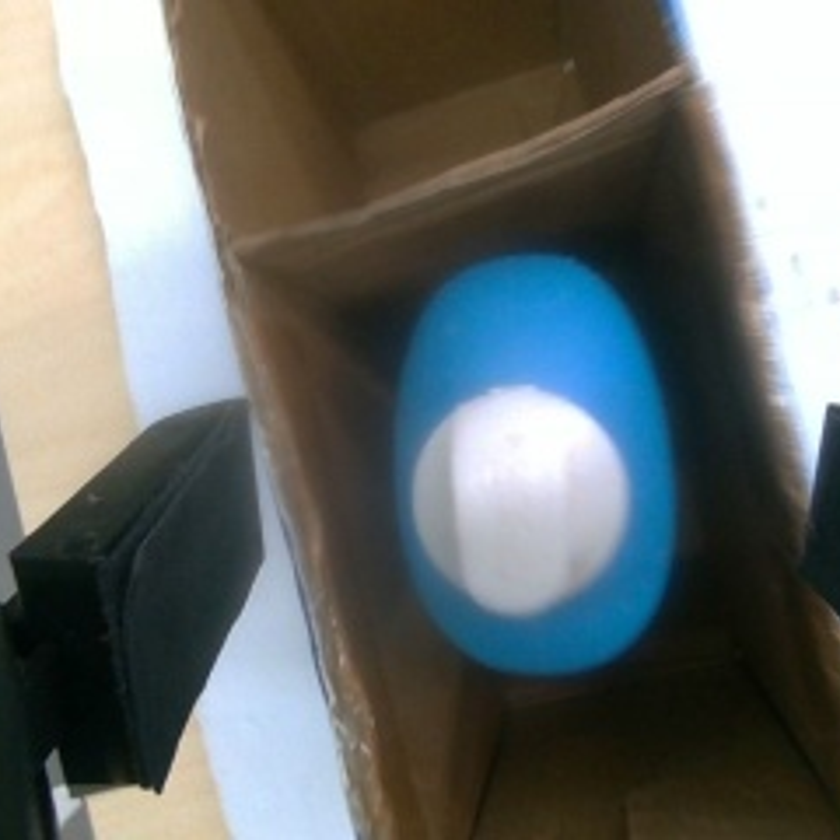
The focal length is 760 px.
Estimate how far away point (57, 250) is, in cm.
36.8
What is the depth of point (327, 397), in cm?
18.2
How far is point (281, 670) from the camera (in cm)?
33.0
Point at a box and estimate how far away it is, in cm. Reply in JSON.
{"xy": [435, 134], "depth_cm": 31.2}
